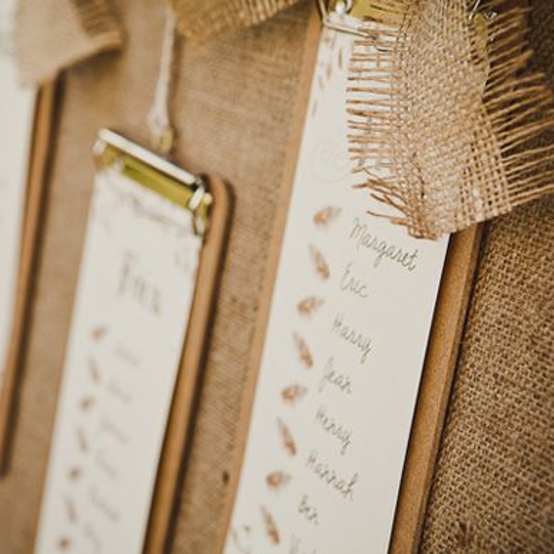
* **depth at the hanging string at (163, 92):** 54.6 cm
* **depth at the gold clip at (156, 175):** 53.8 cm
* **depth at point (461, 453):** 45.4 cm
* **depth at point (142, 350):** 54.7 cm
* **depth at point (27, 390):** 62.0 cm
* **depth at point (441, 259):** 44.8 cm
